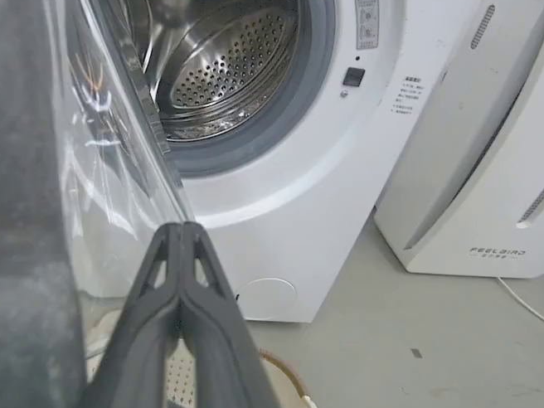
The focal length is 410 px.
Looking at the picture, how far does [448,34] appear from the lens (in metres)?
0.499

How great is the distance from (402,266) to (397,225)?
0.100m

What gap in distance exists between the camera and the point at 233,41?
775 mm

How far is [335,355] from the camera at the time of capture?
77.9cm

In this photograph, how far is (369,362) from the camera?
79.2cm

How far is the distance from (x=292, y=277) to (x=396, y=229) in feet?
1.523

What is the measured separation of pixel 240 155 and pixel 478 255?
719 mm

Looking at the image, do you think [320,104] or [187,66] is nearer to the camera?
[320,104]

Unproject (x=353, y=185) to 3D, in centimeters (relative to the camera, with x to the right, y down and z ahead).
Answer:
(11.0, -2.6, 60.2)

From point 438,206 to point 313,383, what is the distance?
0.483 meters

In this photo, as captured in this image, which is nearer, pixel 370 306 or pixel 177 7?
pixel 177 7

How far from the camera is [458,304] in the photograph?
3.266 ft

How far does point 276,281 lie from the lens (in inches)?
27.36

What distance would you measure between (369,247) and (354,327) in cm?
27.9

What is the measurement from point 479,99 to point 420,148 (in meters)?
0.180

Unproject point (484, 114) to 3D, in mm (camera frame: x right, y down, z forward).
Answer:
(390, -166, 838)

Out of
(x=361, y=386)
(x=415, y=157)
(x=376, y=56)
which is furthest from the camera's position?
(x=415, y=157)

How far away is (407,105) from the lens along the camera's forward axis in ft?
1.781

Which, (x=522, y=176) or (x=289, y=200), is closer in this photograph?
(x=289, y=200)

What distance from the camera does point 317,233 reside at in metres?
0.645

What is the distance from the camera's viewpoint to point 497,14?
31.94 inches

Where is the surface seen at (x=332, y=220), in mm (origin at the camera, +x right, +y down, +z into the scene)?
(87, 25, 636)

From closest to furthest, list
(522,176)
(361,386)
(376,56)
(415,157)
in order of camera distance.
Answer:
(376,56)
(361,386)
(522,176)
(415,157)
